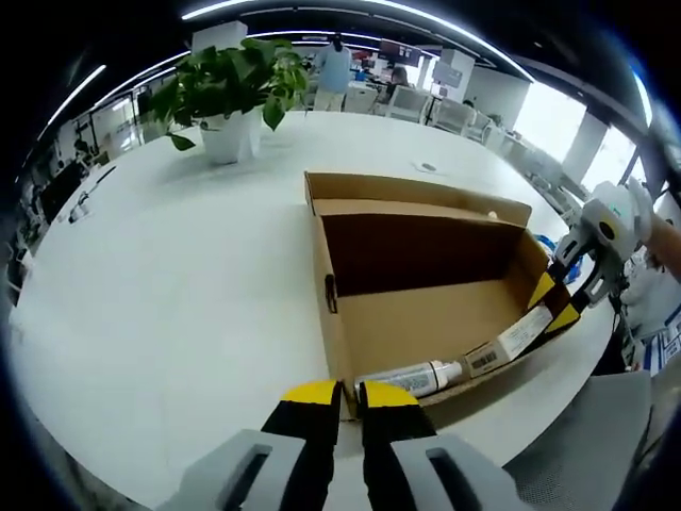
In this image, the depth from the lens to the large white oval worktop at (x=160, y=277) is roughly 8.6 in.
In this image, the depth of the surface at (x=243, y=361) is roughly 7.2 in.
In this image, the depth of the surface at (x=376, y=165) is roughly 18.2 in.
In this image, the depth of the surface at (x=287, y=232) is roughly 11.5 in.
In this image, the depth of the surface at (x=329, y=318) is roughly 5.4 in.
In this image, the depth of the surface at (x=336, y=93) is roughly 77.3 in.
